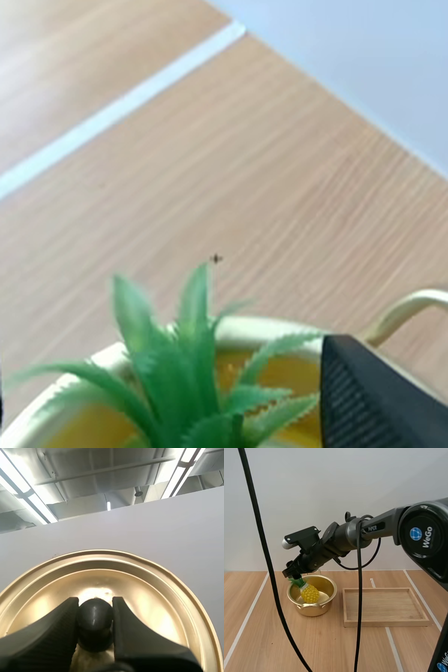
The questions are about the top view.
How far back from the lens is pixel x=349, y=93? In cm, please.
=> Approximately 31.3 cm.
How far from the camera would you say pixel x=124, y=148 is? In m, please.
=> 0.306 m from the camera.
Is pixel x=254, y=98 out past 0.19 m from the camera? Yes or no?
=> Yes.
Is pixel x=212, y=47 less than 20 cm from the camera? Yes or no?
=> No.
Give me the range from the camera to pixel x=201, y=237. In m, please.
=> Depth: 0.279 m.
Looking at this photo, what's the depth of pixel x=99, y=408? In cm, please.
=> That's 18.4 cm.
